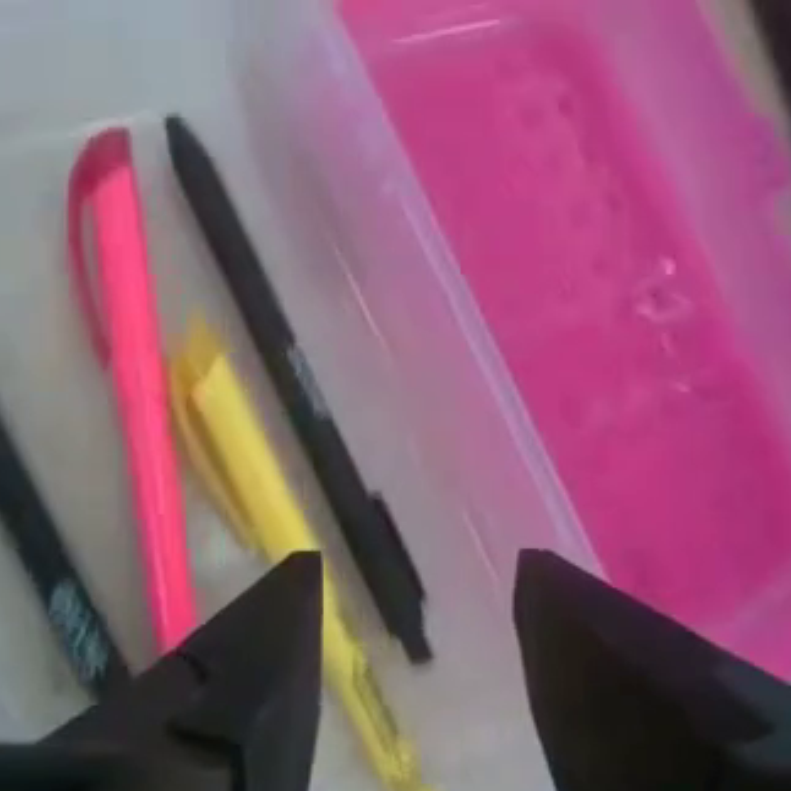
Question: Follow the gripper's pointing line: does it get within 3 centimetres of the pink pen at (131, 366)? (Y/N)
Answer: N

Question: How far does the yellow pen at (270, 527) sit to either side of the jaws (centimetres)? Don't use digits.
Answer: three centimetres to the left

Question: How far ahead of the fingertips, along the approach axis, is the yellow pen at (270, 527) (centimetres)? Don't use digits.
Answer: seven centimetres

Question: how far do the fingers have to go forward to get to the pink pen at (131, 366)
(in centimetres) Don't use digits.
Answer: seven centimetres

